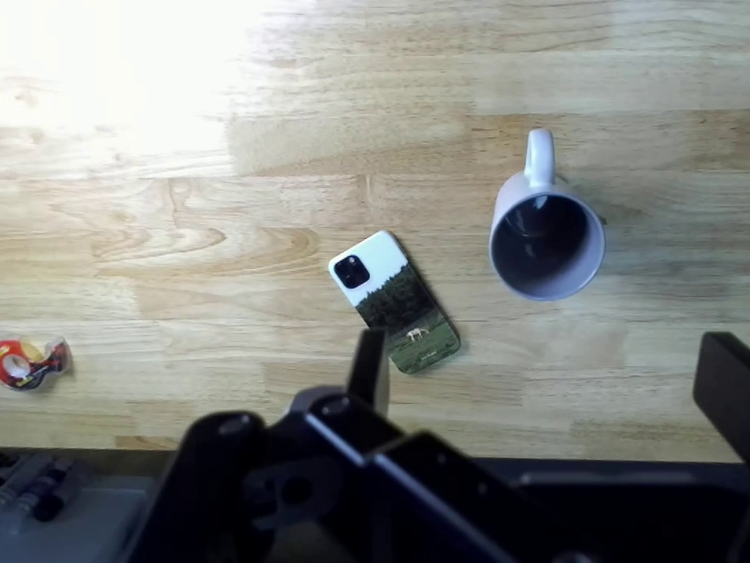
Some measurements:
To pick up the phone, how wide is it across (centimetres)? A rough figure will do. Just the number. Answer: 8
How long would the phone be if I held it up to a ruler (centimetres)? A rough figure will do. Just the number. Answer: 15
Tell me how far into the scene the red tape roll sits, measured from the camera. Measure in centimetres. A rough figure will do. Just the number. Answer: 64
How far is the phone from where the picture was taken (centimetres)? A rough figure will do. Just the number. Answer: 58
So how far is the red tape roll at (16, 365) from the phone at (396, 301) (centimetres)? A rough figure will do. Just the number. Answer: 43
